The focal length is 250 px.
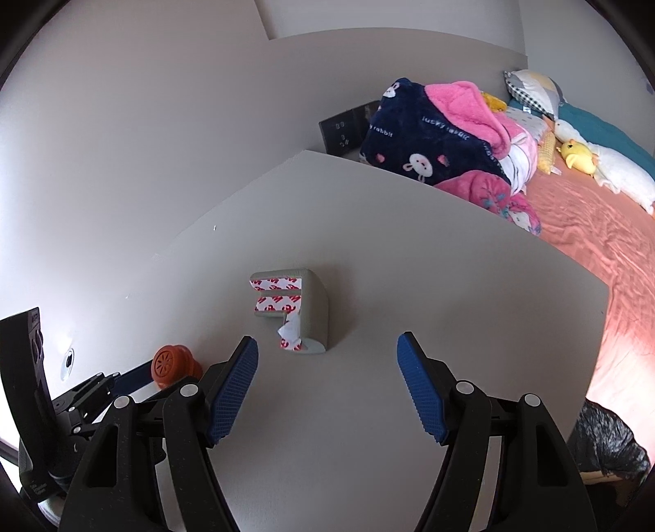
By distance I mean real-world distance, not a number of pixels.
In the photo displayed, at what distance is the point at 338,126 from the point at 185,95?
0.289 meters

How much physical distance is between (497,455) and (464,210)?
0.228m

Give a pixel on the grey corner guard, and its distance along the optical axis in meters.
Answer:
(305, 311), 0.166 meters

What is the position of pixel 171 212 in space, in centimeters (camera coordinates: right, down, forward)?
(-23.5, -9.6, 31.5)

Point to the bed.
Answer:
(594, 229)

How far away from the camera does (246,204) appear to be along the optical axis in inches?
13.28

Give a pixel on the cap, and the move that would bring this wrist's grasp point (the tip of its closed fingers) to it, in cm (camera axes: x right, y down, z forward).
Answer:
[174,365], offset (-11.9, 3.2, 2.8)

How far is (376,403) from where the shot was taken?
14.6 cm

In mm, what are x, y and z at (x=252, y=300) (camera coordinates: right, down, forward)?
(-69, 22, 224)

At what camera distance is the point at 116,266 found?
0.933 feet

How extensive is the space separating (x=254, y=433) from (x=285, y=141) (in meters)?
0.415

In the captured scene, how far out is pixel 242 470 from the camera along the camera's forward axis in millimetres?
130

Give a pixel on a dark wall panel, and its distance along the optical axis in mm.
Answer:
[342, 133], 437 mm

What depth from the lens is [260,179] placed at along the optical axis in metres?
0.381

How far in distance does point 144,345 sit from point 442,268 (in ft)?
1.032

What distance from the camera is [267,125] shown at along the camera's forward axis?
1.126 feet

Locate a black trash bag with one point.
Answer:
[606, 442]

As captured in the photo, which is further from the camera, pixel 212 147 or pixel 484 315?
pixel 212 147

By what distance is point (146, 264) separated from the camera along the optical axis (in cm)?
31.8

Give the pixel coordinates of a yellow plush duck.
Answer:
[579, 158]

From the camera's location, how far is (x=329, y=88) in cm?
36.9

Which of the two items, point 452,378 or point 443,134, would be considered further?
point 443,134
